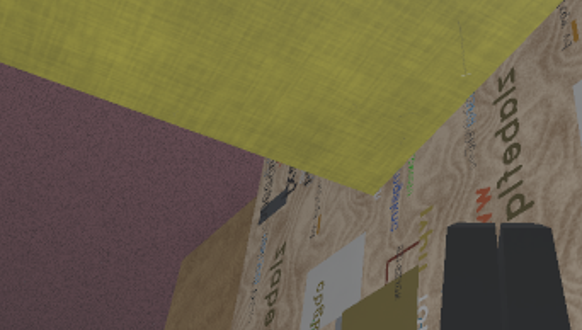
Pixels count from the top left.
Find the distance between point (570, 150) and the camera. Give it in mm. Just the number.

519

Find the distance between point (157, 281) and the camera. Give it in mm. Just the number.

1814

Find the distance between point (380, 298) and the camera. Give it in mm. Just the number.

659

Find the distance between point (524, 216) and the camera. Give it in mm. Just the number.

535

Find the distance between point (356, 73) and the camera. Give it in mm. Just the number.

287

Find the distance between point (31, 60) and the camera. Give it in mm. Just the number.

304

